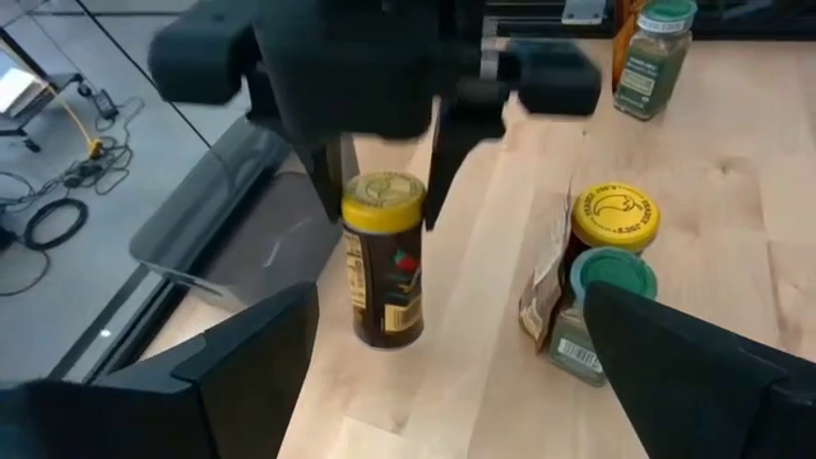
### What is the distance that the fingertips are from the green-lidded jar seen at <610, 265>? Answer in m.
0.154 meters

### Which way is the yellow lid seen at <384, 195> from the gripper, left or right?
left

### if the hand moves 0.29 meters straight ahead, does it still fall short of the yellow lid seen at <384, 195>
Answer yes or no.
no

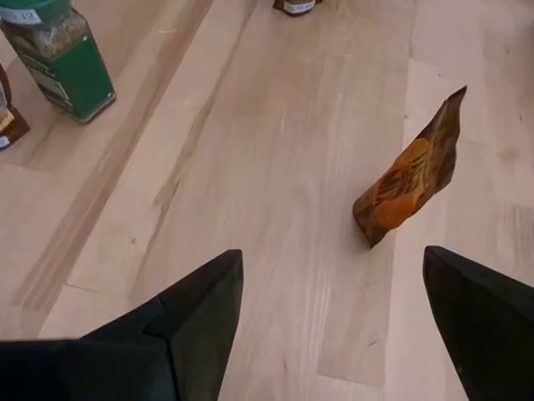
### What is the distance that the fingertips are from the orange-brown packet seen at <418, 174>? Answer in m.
0.151 meters

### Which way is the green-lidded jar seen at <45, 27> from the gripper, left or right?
left

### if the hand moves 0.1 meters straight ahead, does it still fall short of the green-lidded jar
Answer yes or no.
yes

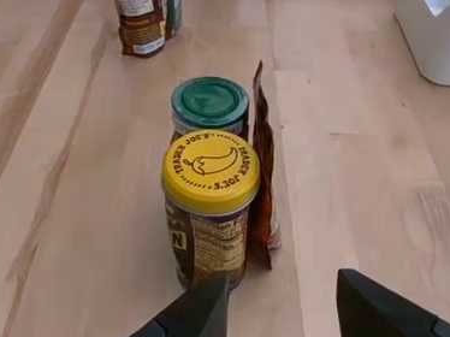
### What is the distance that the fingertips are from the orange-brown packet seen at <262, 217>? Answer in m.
0.111 meters

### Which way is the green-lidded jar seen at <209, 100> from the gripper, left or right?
left

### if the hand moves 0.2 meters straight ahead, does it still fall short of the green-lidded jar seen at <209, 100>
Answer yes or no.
no

